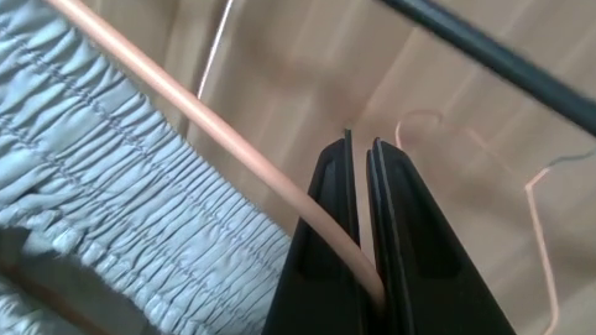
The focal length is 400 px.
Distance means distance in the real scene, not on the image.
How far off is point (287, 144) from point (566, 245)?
18.26 inches

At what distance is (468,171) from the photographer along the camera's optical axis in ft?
1.855

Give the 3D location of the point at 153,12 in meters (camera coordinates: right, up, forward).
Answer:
(-0.199, 0.217, 0.578)

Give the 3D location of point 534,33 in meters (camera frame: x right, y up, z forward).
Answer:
(0.278, 0.157, 0.441)

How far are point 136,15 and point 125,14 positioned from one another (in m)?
0.019

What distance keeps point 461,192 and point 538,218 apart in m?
0.121

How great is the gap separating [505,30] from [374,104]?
7.41 inches

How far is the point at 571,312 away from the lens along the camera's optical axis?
2.103 ft

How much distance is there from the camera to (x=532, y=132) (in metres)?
0.504

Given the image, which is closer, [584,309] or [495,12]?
[495,12]

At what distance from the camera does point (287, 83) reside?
58.3 centimetres

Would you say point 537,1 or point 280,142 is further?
point 280,142

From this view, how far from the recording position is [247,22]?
0.553 meters

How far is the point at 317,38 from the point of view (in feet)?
1.745

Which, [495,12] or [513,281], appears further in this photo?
[513,281]

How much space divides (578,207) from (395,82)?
324 mm

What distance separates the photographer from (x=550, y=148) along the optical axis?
0.507 meters

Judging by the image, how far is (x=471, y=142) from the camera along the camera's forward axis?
541mm

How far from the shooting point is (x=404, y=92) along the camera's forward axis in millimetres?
534

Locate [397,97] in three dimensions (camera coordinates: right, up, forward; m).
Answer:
(0.139, 0.097, 0.542)

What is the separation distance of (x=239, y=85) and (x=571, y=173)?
1.621 feet
